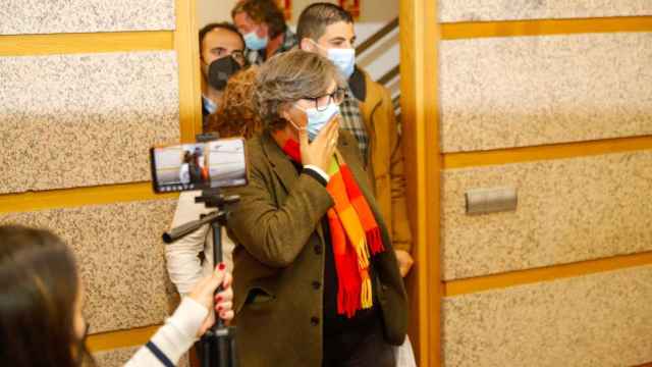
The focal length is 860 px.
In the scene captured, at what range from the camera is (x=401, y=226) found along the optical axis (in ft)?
8.80

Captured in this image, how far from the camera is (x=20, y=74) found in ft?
7.11

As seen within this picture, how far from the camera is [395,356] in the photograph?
2365mm

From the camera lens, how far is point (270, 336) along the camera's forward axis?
213 cm

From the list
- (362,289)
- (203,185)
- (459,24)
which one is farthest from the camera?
(459,24)

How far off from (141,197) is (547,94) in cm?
133

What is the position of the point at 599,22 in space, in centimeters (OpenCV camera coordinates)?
(90, -53, 282)

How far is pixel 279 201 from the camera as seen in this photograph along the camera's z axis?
2109 millimetres

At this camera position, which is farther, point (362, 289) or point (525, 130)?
point (525, 130)

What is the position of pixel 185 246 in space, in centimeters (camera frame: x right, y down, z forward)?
(-36, 16, 221)

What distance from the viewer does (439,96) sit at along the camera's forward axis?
2639mm

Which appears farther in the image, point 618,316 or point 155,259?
point 618,316

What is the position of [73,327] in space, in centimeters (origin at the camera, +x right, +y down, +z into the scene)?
(-38, 21, 128)

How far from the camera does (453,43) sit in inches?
103

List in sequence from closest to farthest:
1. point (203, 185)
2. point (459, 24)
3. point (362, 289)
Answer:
point (203, 185)
point (362, 289)
point (459, 24)

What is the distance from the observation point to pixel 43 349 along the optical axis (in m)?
1.22

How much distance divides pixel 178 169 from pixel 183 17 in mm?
875

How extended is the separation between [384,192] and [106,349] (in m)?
0.96

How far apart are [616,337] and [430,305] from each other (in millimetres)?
755

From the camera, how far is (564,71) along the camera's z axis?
9.14 ft

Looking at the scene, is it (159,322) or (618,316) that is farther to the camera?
(618,316)

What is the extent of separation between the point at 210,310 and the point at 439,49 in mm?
1322

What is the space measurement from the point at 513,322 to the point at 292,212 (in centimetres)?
114
